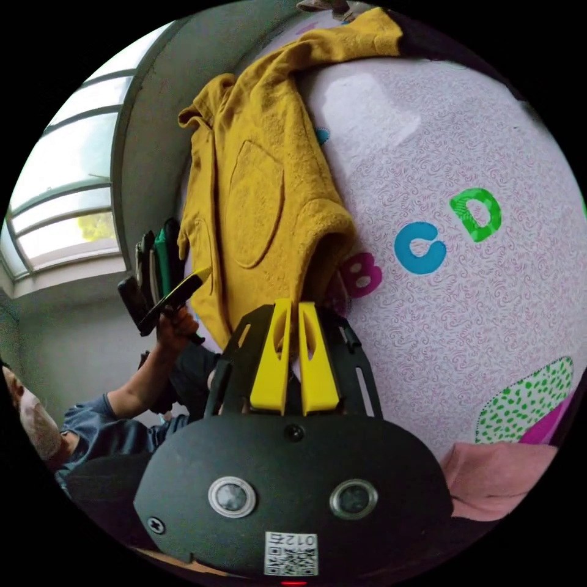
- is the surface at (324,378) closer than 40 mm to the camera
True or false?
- False
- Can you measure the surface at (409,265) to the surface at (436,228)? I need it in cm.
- Roughly 3.5 cm.
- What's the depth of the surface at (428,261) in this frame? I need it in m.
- The depth is 0.100 m.
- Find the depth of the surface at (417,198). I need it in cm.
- 9.5 cm from the camera.
